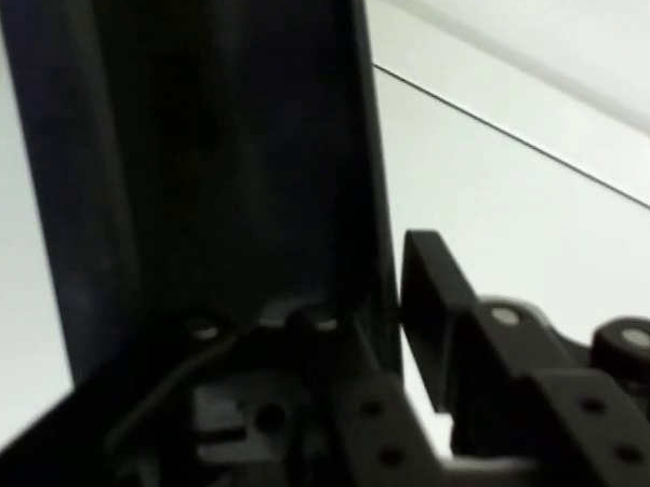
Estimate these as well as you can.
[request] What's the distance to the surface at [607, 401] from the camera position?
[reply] Looks like 10.4 cm.
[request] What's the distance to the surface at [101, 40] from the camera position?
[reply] Looks like 15.0 cm.
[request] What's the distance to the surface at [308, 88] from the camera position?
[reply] Looks like 17.1 cm.
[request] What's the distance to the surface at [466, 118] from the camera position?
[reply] Looks like 62.6 cm.
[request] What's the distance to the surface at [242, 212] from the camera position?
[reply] Looks like 17.2 cm.
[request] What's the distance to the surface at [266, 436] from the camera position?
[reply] Looks like 12.4 cm.
